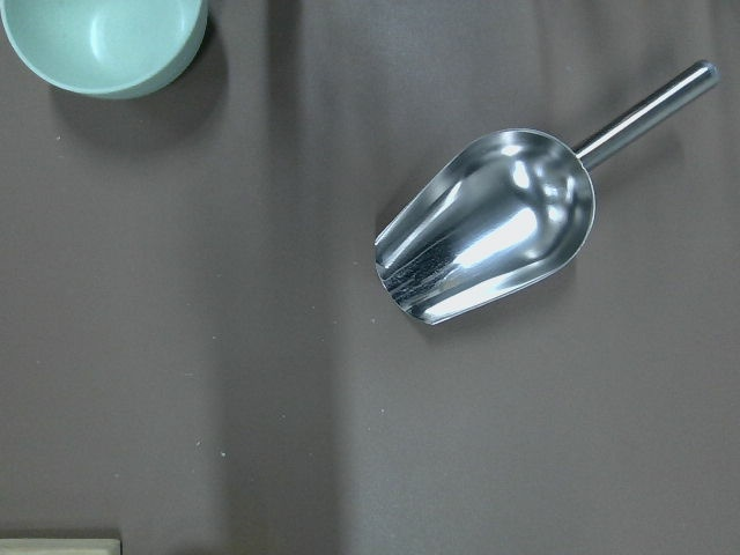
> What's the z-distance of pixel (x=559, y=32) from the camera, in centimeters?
about 38.2 centimeters
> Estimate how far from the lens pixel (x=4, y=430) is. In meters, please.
about 0.390 meters
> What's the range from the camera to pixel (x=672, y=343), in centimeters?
about 36.8 centimeters
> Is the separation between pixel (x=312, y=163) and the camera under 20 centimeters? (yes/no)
no
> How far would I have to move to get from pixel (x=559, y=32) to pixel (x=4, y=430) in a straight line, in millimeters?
about 495 millimeters
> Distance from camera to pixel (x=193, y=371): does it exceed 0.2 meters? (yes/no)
yes
